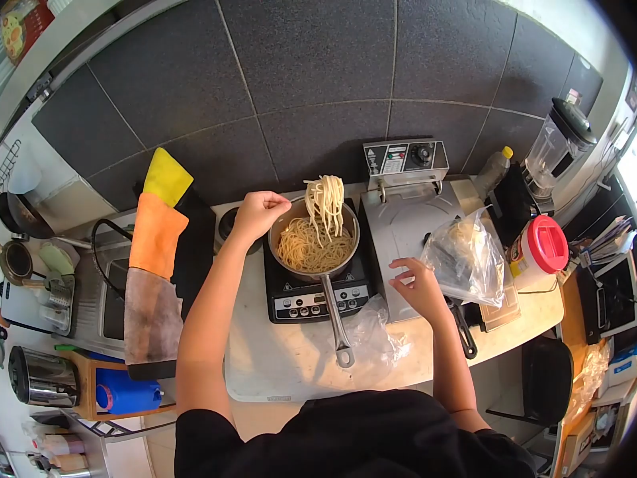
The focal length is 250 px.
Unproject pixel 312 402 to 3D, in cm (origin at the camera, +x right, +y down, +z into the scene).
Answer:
(-0.7, 38.4, 48.3)

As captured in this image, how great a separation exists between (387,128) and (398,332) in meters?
0.528

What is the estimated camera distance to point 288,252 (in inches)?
24.87

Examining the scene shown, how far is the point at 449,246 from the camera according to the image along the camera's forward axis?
0.475m

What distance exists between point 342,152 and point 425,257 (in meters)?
0.336

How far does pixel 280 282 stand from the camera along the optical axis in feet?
2.049

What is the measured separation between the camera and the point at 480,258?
42.8cm

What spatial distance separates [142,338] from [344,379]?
481mm

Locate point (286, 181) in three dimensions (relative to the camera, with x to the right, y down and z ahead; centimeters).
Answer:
(-9.3, -16.7, 69.9)

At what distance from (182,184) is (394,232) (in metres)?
0.507

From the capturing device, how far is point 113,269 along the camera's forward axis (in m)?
0.704

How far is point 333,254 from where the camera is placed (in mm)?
626

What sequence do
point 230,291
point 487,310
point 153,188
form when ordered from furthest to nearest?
point 487,310 > point 153,188 > point 230,291

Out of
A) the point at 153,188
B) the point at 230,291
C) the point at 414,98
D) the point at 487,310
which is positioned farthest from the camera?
the point at 487,310

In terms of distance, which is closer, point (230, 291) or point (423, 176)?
point (230, 291)

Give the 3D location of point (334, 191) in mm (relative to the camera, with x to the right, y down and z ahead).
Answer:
(27, -80, 407)

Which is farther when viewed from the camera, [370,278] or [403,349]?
[370,278]

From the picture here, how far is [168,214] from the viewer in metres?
0.444

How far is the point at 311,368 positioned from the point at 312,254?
0.303 meters

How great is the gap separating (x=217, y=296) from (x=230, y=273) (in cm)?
3.9

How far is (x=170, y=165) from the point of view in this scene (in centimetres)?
45.8

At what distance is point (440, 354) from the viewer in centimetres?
32.8

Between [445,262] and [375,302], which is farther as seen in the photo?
[375,302]
